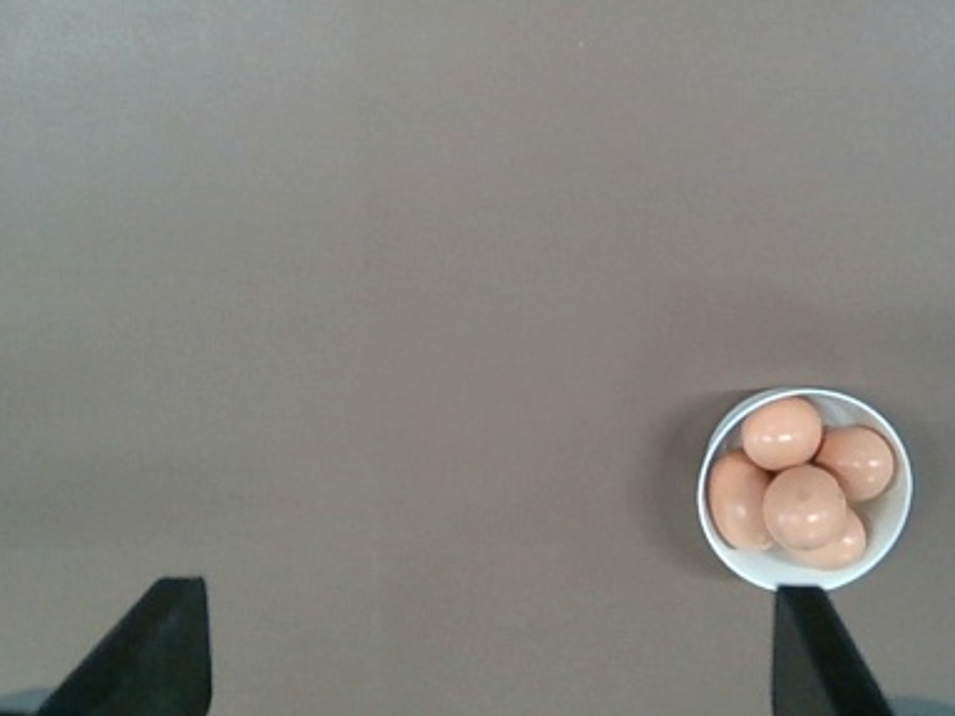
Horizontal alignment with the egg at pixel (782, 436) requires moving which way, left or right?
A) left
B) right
B
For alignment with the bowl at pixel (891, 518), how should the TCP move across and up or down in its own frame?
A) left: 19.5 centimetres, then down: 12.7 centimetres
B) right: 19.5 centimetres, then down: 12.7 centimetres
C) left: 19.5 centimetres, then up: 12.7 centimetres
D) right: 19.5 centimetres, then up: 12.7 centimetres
B
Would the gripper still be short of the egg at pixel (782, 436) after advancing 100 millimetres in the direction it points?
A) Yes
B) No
A
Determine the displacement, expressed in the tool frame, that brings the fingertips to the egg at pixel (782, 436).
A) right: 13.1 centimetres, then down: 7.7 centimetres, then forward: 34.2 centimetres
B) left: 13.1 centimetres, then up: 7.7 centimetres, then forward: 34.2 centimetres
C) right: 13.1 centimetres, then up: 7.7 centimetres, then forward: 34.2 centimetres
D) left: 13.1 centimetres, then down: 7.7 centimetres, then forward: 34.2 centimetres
A
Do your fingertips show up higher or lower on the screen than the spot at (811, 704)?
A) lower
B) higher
B
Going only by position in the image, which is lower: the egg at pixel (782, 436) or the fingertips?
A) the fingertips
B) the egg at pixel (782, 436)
A
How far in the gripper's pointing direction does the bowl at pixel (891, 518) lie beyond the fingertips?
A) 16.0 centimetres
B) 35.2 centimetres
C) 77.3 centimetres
B
